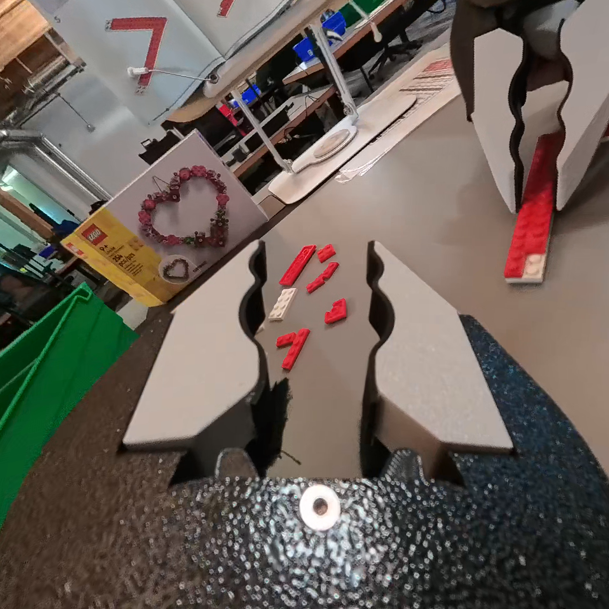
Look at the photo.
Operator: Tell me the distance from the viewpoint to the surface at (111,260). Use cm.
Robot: The range from the camera to the surface at (111,260) is 42 cm.
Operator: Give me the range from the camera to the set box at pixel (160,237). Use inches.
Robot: From where the picture was taken, the set box at pixel (160,237) is about 17 in away.
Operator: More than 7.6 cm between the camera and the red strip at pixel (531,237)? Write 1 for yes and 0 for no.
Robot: 1
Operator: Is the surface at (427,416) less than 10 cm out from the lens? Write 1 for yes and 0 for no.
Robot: 1
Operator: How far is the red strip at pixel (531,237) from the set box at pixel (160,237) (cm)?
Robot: The distance from the red strip at pixel (531,237) to the set box at pixel (160,237) is 40 cm.
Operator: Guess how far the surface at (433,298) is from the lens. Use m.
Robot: The camera sees the surface at (433,298) at a depth of 0.10 m.
